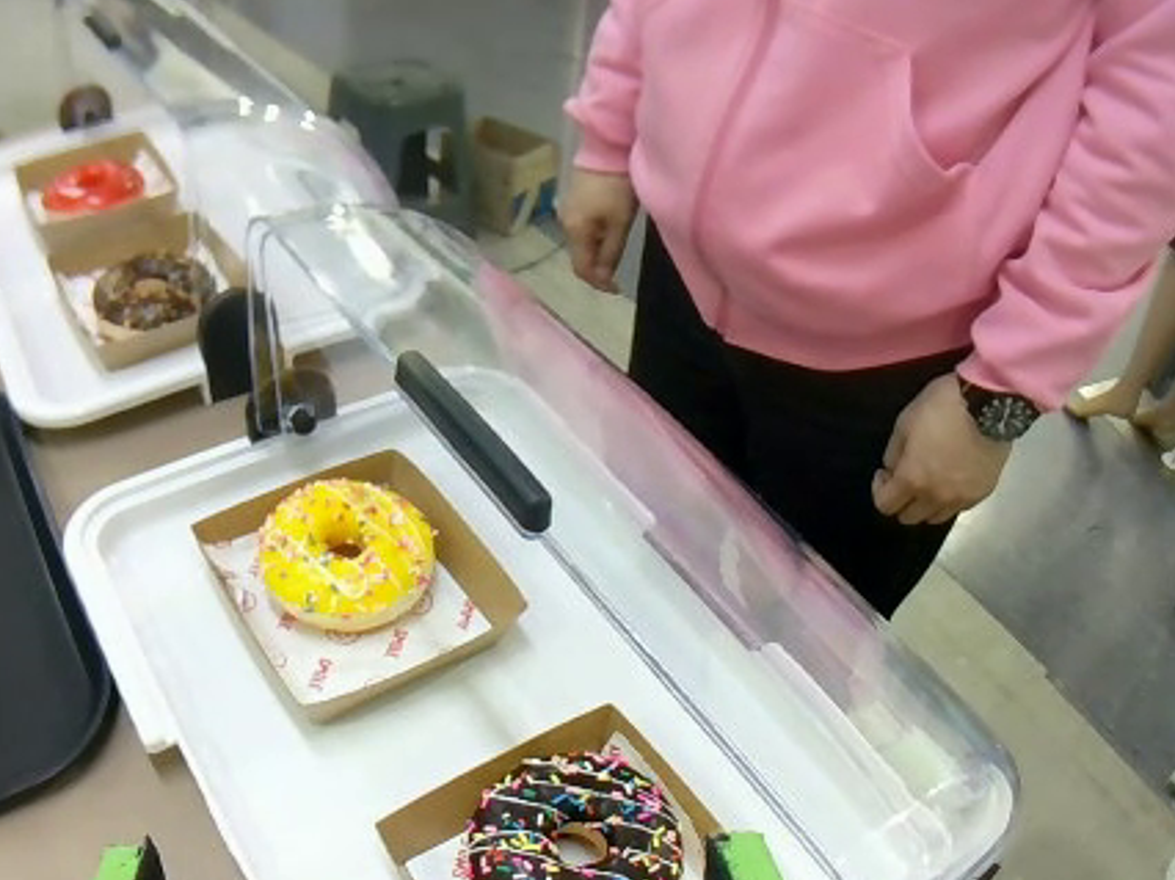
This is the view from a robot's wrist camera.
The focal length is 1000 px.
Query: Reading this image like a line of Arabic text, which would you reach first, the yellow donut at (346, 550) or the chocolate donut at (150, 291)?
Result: the yellow donut
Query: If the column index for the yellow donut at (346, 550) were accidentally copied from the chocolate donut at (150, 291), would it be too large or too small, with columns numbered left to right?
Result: too small
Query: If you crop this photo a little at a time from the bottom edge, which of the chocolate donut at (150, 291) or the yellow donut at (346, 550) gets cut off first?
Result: the yellow donut
